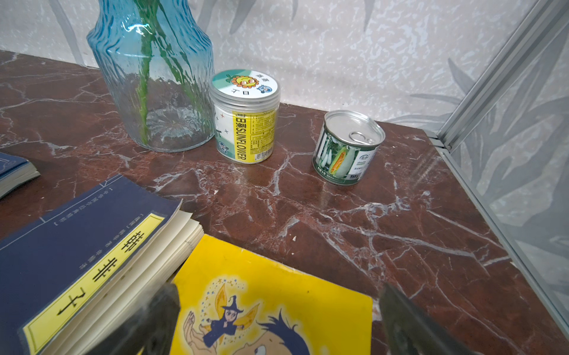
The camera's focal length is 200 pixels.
(1) For a two-finger grasp, how wide is the small tin at column 347, row 148, in centimetres? No need to be exact. Don't use digits.
Solution: Seven centimetres.
(2) What's the range from the camera to the dark blue book at column 76, row 246, in centimetres? No need to be exact. Don't use digits.
Solution: Sixteen centimetres.
(3) the yellow book at column 308, row 285 or the sunflower jar at column 246, row 116 nearer to camera
Solution: The yellow book.
